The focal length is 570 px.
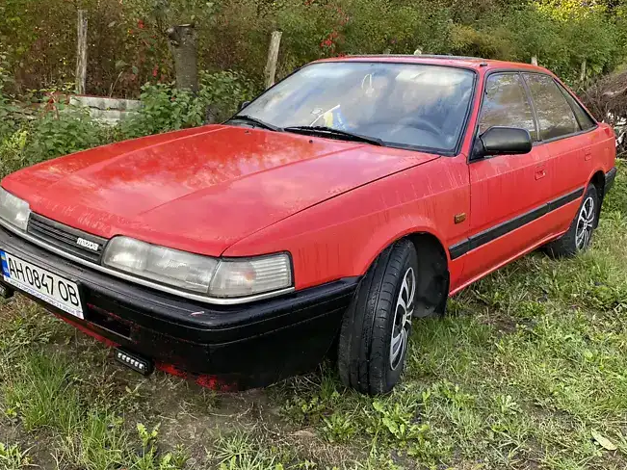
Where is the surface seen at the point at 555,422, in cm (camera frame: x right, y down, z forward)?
(104, 81, 249)

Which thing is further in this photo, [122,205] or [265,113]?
[265,113]

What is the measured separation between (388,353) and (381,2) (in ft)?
33.0

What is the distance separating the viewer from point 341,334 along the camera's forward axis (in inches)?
90.8

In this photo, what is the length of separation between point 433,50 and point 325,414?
10.5 metres

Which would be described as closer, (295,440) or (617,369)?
(295,440)

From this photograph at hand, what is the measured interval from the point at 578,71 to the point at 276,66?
9.48 meters

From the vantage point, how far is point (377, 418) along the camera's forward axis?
94.0 inches

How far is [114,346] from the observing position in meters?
2.14

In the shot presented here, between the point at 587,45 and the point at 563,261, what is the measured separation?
39.2 feet

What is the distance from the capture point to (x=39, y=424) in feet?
7.32

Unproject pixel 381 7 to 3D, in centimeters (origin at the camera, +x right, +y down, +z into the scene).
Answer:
(129, -430, 1069)

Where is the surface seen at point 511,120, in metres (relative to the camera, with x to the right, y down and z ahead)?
(1.15, -0.66, 3.30)

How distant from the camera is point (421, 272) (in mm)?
2804

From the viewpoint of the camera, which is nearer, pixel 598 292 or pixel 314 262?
pixel 314 262

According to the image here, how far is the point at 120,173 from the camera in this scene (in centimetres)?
237

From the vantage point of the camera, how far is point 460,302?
3.53m

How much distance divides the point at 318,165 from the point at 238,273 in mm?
783

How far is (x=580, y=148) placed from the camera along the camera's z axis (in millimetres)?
3988

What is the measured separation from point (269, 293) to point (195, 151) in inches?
41.1

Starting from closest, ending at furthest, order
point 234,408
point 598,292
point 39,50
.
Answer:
point 234,408, point 598,292, point 39,50

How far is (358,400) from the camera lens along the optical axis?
248cm

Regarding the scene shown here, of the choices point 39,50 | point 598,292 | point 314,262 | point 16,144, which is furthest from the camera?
point 39,50
